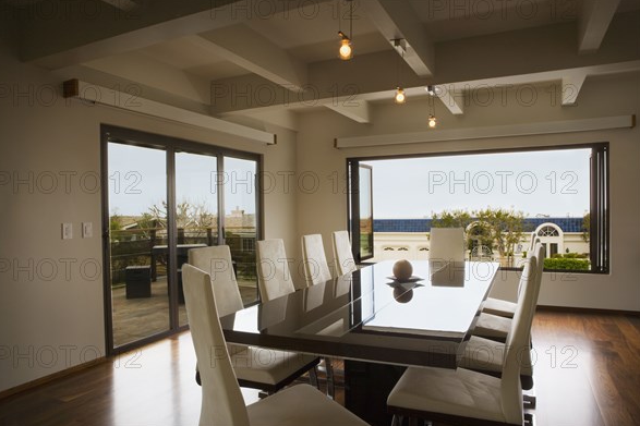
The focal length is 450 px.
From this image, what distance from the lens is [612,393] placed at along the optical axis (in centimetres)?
299

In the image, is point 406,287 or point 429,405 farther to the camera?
point 406,287

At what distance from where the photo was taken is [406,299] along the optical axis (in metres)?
2.60

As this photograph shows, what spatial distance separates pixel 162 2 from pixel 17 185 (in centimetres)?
167

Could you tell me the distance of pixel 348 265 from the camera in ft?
14.9

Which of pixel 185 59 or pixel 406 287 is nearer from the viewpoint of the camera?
pixel 406 287

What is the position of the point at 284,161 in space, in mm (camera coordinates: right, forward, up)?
(-511, 6430, 727)

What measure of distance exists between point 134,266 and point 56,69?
5.79 feet

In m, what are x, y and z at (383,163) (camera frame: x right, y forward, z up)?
(1.12, 8.06, 0.87)

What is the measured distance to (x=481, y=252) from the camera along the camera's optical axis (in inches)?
263

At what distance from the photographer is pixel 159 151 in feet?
14.4

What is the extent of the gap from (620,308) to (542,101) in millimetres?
2557

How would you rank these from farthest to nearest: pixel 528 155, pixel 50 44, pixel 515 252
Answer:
pixel 528 155 → pixel 515 252 → pixel 50 44

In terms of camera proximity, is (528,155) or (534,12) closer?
(534,12)

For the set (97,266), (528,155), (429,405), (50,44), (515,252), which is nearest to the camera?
(429,405)

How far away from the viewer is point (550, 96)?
5.43m

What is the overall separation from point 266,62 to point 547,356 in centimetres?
337

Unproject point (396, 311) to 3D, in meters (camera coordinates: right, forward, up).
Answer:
(0.38, 2.26, -0.49)

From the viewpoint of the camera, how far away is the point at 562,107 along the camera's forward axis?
536 cm

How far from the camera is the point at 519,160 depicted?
8733mm

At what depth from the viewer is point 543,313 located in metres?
5.37

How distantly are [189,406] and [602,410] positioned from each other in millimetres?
2533

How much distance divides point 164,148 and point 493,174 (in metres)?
4.10
